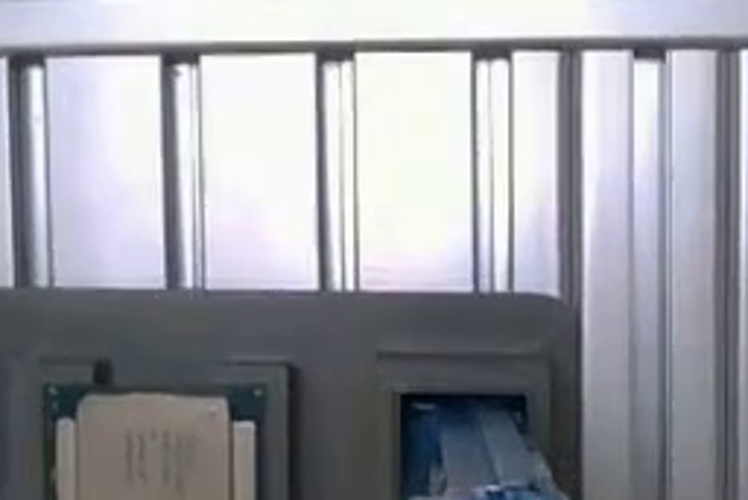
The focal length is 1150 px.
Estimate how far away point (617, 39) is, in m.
0.290
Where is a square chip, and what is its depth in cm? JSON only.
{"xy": [159, 478], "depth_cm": 27.5}
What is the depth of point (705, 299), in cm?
29.3
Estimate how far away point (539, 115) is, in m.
0.291
